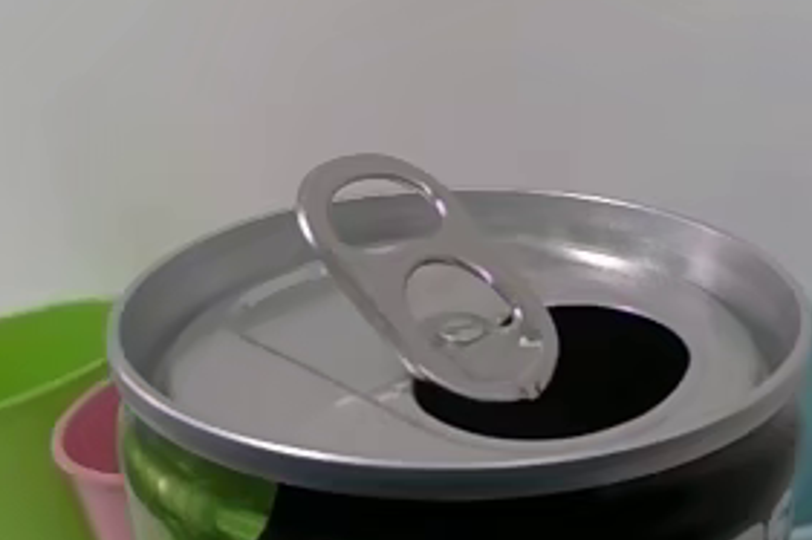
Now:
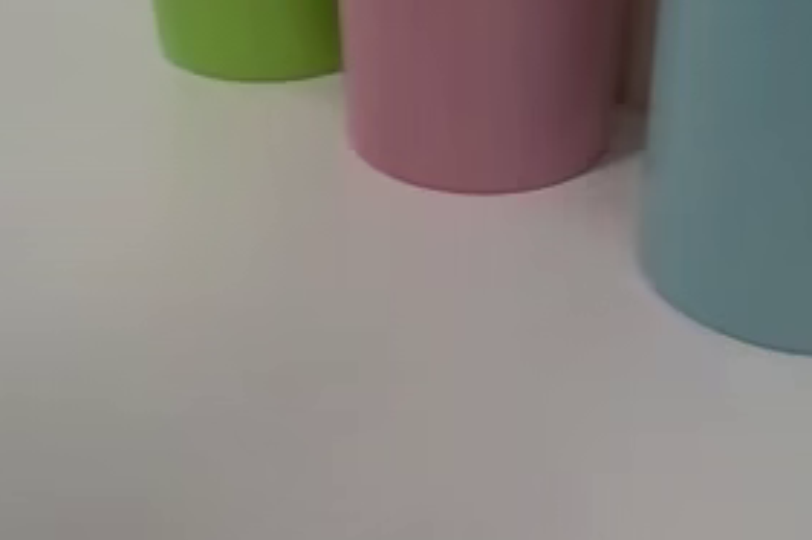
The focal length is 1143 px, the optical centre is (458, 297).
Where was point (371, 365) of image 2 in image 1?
out of view
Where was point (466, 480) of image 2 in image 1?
out of view
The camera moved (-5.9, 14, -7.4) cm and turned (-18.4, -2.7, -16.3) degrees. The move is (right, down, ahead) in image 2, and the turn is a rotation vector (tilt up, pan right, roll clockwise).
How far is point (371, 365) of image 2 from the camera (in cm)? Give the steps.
Same point in image 1: out of view, so can't triangulate
Depth by eye ≈ 47.6 cm
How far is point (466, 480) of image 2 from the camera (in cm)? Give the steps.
Same point in image 1: out of view, so can't triangulate
Depth by eye ≈ 42.1 cm
